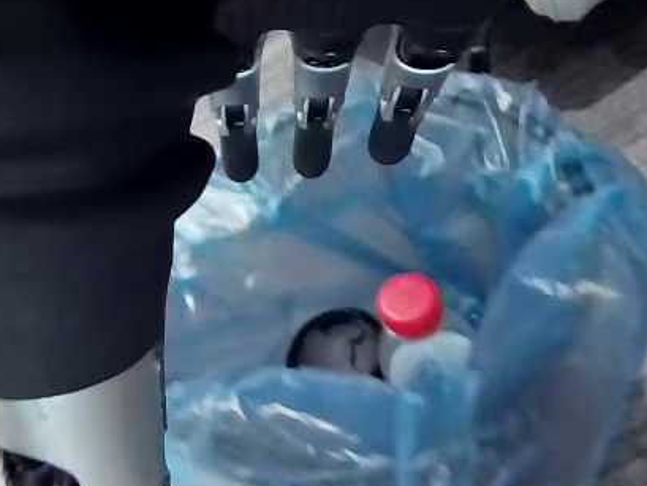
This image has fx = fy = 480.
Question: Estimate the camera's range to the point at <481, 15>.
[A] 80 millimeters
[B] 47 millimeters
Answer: A

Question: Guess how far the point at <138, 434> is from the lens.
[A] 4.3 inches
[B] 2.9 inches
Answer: A

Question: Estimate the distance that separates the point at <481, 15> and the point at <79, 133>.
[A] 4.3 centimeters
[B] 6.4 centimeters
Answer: B

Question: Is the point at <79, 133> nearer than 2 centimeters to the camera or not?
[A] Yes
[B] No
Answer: B

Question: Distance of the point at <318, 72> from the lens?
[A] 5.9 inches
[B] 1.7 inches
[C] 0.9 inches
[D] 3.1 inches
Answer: A

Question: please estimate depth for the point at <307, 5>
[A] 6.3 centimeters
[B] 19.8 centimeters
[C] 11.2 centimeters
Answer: A

